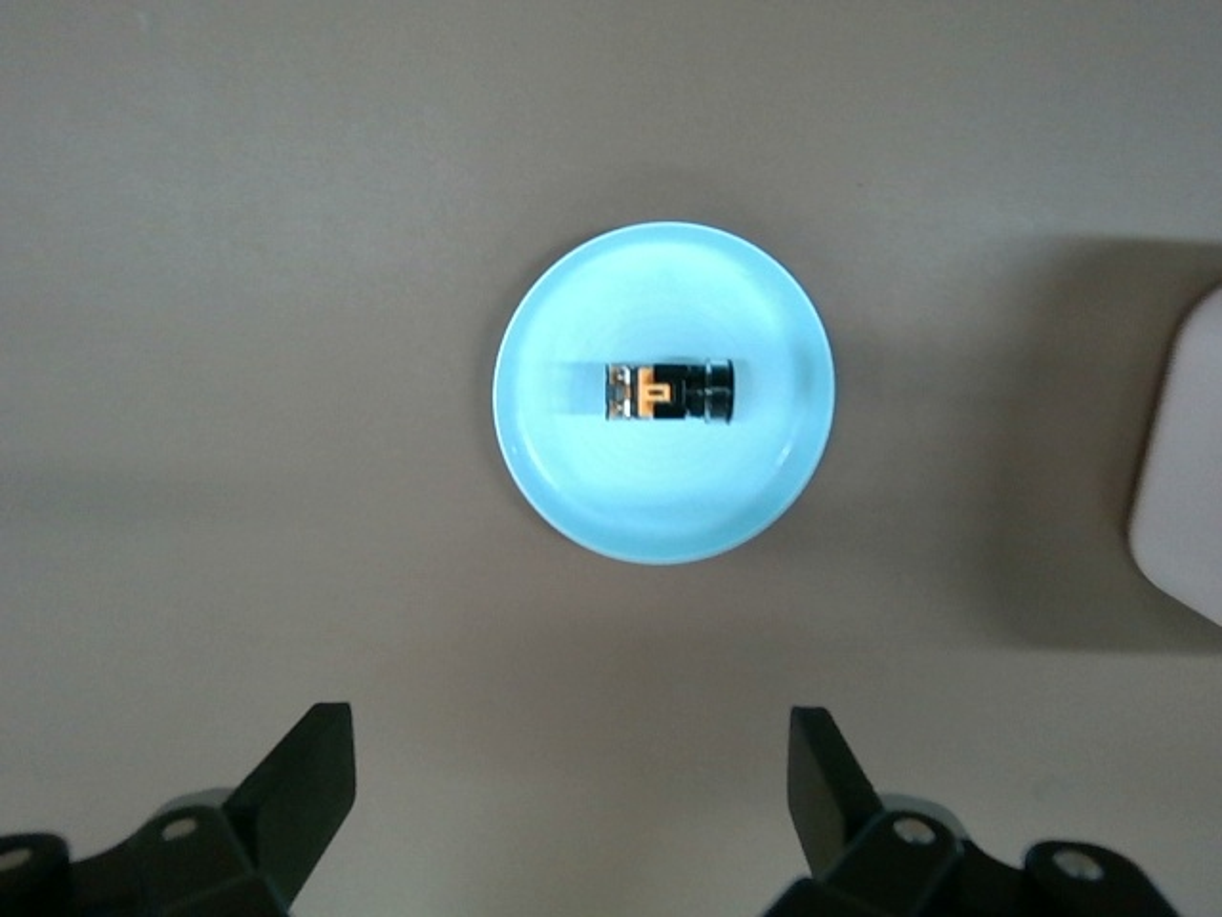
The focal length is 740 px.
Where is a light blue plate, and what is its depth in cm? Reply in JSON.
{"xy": [646, 491], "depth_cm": 42.8}
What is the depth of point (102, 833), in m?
0.46
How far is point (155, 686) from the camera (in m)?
0.44
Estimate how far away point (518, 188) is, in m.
0.39
